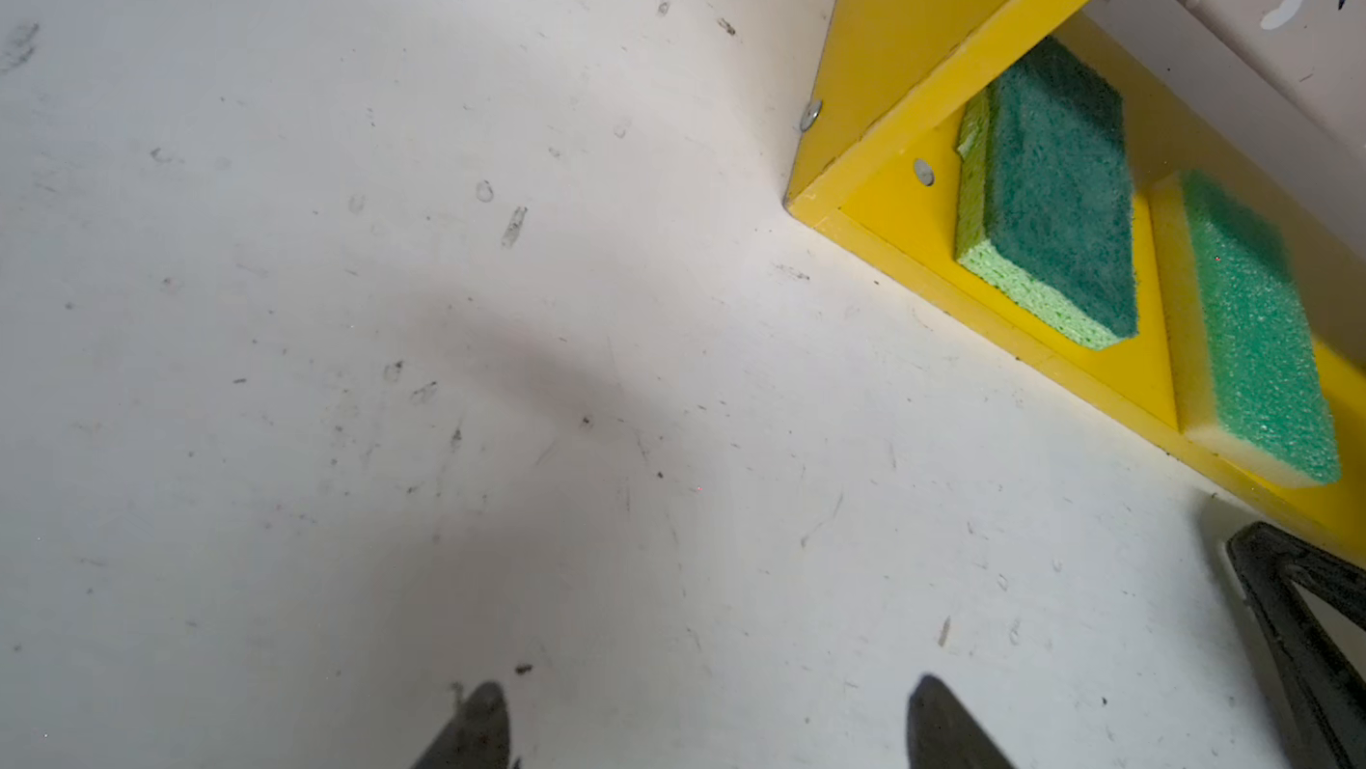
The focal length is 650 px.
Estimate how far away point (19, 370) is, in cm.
11.3
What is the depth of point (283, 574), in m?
0.121
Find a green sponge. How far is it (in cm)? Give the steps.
Location: (1246, 383)
Endpoints: (1205, 176), (1268, 480)
Size in pixels = sqrt((1268 - 1205)**2 + (480 - 176)**2) = 310 px
Real size ~ 12.2 cm
Distance = focal length * real size / size in pixels = 650 * 12.2 / 310 = 25.6 cm
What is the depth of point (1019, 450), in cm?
22.4
